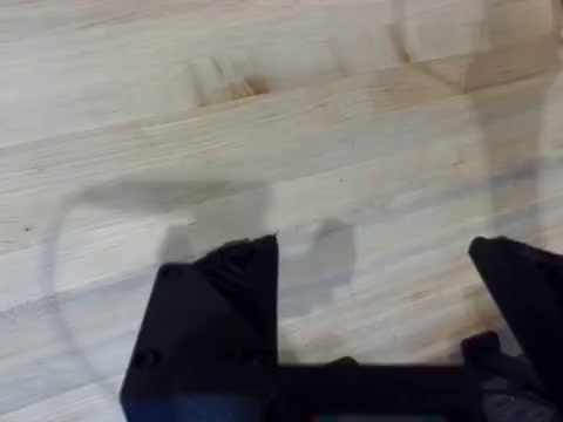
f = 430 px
farther object (the spot at (168, 106) | the spot at (516, 203))	The spot at (516, 203).
greater camera distance (the spot at (407, 276), the spot at (112, 225))	The spot at (407, 276).
point-to-point distance the spot at (161, 192)–the spot at (168, 106)	8.4 cm.
Distance (the spot at (117, 331), the spot at (112, 225))	10.0 cm.
depth reading for the spot at (117, 331)	40.0 cm.
the spot at (284, 188) / the spot at (516, 203) distance	28.3 cm.
the spot at (284, 188) z-depth	43.9 cm.
